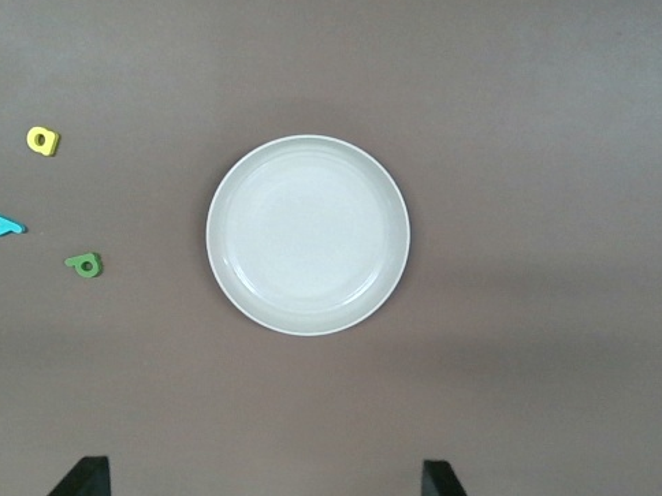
**Question:** distance the surface at (14, 201) and the surface at (63, 25)
A rough figure will do.
**Answer:** ~18 cm

**Question:** Figure out whether the surface at (78, 75) or the surface at (290, 426) is nearer the camera.
**Answer:** the surface at (78, 75)

**Question:** Using depth, how far is the beige plate at (308, 234) from the surface at (276, 375)? A rough figure will do.
**Answer:** ~16 cm

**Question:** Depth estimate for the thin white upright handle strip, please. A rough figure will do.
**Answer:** no thin white upright handle strip in this image

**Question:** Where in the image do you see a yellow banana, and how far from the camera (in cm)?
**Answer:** not found

